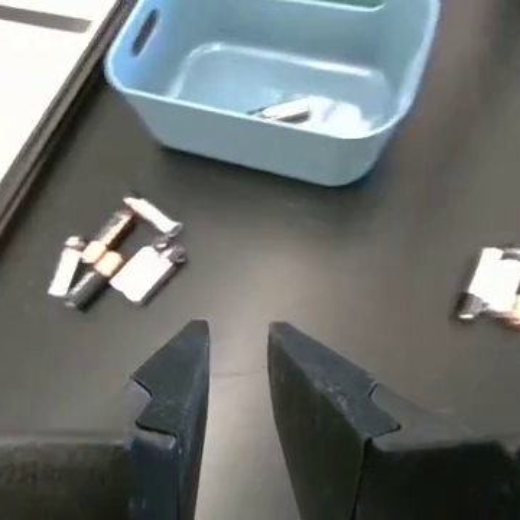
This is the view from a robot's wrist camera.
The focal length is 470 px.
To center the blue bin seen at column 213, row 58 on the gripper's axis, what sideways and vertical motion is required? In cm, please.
right 0.3 centimetres and up 8.6 centimetres
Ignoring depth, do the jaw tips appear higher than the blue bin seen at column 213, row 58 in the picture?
no
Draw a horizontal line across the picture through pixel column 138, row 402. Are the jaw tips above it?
yes
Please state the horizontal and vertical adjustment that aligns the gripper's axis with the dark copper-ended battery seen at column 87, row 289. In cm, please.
left 9.0 centimetres and down 7.8 centimetres
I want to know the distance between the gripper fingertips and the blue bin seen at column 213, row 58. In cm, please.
approx. 37.0 centimetres
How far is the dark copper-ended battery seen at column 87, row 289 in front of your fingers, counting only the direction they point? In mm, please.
approx. 218 millimetres
